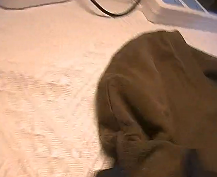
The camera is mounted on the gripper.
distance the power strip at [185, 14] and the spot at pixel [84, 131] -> 19.5 cm
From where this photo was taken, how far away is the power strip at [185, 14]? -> 23.5 cm
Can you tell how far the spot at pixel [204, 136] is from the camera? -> 14.8 cm
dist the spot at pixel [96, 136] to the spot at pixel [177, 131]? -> 5.9 cm
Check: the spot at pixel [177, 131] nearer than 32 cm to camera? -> Yes
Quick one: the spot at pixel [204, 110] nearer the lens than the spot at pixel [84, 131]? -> No
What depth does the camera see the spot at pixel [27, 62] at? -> 15.0 cm
